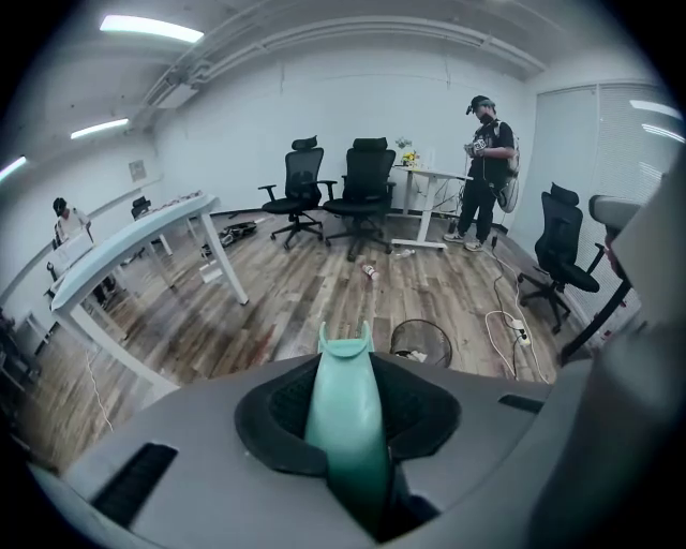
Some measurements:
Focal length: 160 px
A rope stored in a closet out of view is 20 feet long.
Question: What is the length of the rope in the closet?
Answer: 20 feet

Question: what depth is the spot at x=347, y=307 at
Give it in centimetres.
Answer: 103.0 cm

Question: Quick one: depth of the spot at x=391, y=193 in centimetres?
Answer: 132.1 cm

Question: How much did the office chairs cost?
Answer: Can't tell from the photo

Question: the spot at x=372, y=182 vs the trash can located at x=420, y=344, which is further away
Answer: the spot at x=372, y=182

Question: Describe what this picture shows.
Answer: A wide fisheye view of a white-walled room with a wood-look floor, black office chairs, white tables, a few people, and a green and grey gripper in the foreground.

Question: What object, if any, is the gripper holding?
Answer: Nothing that can be seen

